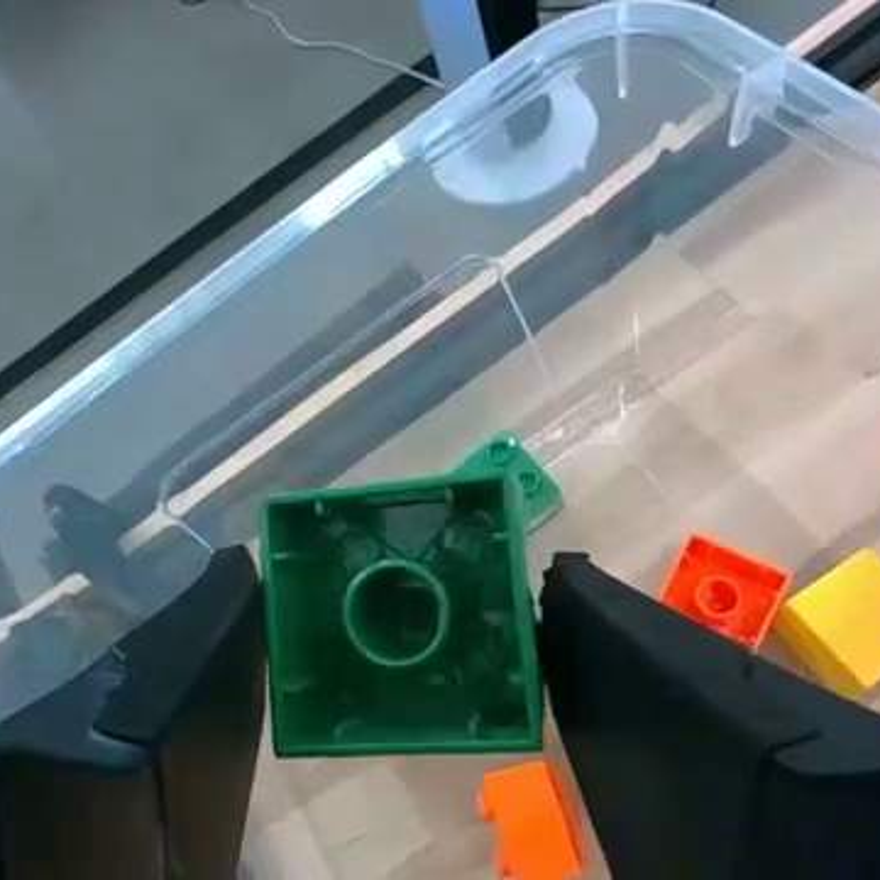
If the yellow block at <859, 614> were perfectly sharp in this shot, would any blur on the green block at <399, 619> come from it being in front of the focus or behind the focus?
In front of the focus.
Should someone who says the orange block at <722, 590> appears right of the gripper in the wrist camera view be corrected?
No.
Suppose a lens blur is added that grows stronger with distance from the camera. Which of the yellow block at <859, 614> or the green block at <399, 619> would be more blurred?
The yellow block.
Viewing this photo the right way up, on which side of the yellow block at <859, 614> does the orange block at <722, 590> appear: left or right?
Left.
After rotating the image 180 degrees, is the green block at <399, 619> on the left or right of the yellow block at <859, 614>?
Right.
